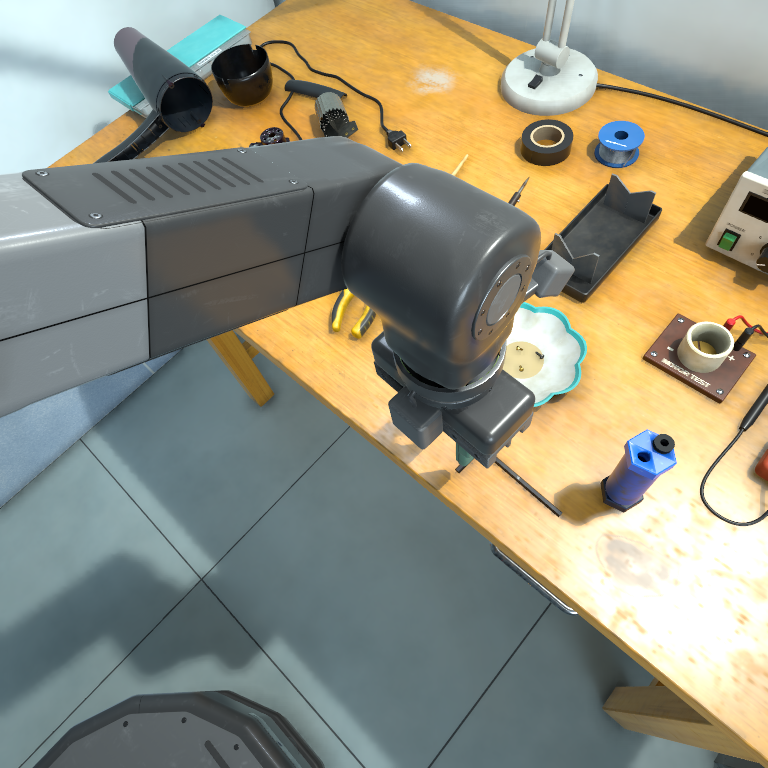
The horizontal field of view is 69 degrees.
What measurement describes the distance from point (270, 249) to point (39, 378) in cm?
10.1

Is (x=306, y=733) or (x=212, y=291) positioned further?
(x=306, y=733)

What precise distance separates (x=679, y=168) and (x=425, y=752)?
1059 mm

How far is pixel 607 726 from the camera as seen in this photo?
103.9 cm

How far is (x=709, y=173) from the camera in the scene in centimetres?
65.8

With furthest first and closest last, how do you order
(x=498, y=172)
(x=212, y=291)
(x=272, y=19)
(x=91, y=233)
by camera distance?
(x=272, y=19) > (x=498, y=172) > (x=212, y=291) > (x=91, y=233)

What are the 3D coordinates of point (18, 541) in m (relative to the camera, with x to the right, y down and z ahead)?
(-0.888, 0.383, 1.369)

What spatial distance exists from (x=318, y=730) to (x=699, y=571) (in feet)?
2.980

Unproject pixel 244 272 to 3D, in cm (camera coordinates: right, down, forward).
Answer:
(-5.9, -4.7, 23.6)

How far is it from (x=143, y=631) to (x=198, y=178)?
4.161ft

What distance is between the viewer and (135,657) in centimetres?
120.6

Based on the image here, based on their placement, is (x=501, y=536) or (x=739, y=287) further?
(x=739, y=287)

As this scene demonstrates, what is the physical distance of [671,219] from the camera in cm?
63.4

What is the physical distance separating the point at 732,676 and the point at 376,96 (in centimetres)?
78.8

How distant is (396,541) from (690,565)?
84.1 cm

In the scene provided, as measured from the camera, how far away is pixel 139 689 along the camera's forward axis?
46.23 inches

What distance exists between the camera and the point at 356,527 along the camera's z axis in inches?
50.24

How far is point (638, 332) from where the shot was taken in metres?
0.572

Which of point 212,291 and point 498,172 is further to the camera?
point 498,172

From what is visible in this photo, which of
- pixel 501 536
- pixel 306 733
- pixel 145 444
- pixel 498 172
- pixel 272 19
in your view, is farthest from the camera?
pixel 145 444

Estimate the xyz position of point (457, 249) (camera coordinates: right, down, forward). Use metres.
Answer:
(0.031, -0.057, 0.241)

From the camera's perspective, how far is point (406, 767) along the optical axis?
104.9 centimetres

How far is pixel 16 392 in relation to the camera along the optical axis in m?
0.186
